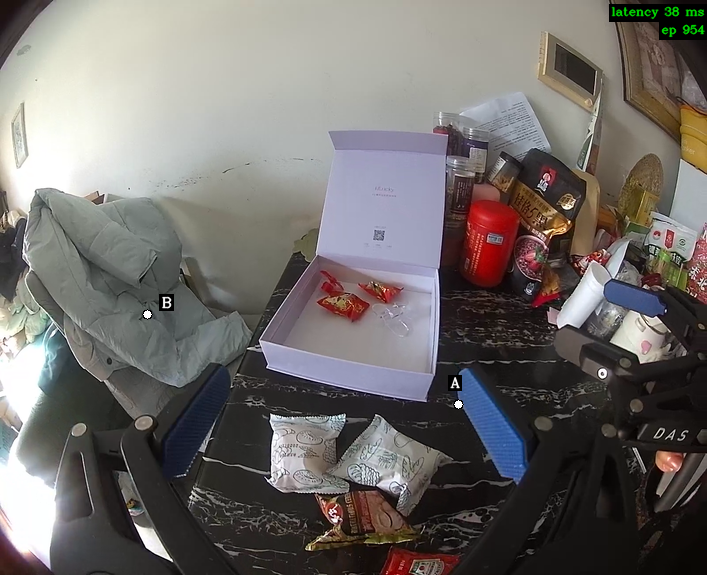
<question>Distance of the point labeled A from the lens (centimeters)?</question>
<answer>30.5 centimeters.</answer>
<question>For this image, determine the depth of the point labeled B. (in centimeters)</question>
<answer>62.1 centimeters.</answer>
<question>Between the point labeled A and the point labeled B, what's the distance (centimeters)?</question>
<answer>78.0 centimeters.</answer>
